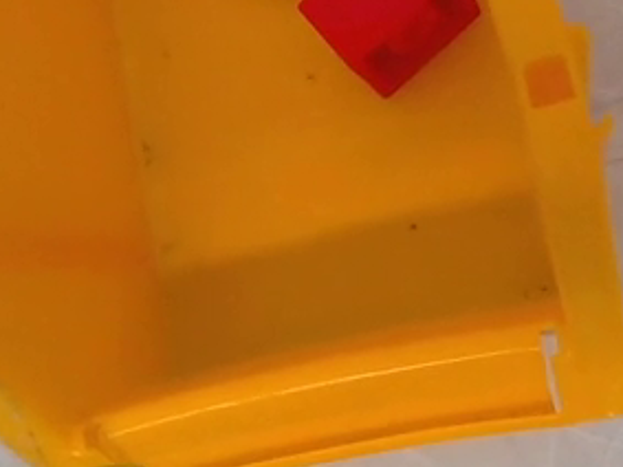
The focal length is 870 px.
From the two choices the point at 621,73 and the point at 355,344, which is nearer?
the point at 355,344

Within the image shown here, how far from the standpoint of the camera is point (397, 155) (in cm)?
20.9

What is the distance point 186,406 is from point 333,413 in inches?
1.14

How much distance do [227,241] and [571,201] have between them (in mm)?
112

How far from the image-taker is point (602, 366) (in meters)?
0.154

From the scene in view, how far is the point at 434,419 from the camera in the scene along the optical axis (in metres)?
0.172

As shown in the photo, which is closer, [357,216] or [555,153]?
[555,153]

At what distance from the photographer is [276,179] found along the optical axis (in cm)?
21.9

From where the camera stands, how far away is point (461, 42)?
0.673 ft

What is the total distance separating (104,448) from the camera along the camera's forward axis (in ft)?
0.596

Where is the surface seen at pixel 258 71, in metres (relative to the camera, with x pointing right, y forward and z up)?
(-0.013, 0.222, 0.041)

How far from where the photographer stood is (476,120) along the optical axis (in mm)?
203

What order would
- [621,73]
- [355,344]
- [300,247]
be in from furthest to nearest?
[300,247] > [621,73] > [355,344]

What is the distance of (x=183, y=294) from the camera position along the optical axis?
0.225 m

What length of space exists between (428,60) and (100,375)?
0.104 meters

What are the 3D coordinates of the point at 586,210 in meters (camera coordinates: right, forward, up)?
(0.042, 0.128, 0.003)

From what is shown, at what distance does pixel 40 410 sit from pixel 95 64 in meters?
0.089

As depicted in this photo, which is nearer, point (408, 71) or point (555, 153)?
point (555, 153)

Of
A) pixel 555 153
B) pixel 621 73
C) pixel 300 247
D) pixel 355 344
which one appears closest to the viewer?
pixel 555 153

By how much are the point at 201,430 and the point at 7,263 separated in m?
0.050

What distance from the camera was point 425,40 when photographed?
0.642 feet

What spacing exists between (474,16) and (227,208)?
0.078 metres

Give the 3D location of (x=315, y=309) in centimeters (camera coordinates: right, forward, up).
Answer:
(0.2, 21.4, -1.8)
